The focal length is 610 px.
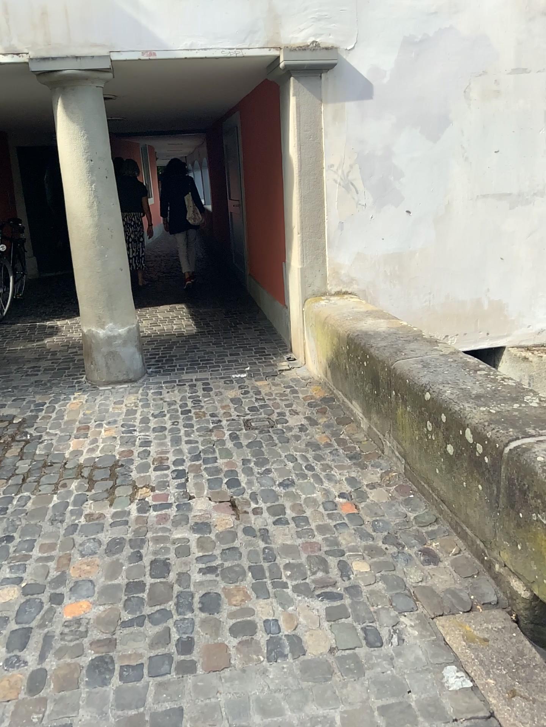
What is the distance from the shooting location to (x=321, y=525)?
2.72m

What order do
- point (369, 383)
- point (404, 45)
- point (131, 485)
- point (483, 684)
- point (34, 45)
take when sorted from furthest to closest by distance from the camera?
point (404, 45), point (34, 45), point (369, 383), point (131, 485), point (483, 684)

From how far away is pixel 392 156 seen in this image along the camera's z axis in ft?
14.7

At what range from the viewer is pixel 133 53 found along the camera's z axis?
3965 mm

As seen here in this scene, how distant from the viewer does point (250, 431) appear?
369 centimetres

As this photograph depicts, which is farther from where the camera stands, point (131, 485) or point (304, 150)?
point (304, 150)

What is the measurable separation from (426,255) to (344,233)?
69cm

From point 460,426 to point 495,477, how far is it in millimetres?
288

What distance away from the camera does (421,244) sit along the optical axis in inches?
185

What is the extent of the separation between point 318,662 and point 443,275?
3475mm

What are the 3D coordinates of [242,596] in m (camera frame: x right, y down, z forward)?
(-0.11, 0.91, 2.28)

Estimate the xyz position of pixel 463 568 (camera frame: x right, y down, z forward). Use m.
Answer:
(0.76, 0.84, 2.40)

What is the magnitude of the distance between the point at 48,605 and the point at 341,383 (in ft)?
7.31

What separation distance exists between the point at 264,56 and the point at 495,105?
174 cm

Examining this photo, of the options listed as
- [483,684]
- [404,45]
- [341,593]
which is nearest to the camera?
[483,684]

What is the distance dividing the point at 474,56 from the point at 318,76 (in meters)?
1.17

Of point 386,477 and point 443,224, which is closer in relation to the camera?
point 386,477

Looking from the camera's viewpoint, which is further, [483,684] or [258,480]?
[258,480]

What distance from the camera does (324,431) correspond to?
3.66m

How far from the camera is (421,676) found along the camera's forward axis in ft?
6.28

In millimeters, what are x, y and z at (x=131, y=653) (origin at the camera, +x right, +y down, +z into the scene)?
(-469, 992, 2014)

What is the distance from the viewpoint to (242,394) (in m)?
4.27

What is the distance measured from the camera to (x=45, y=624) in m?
2.14
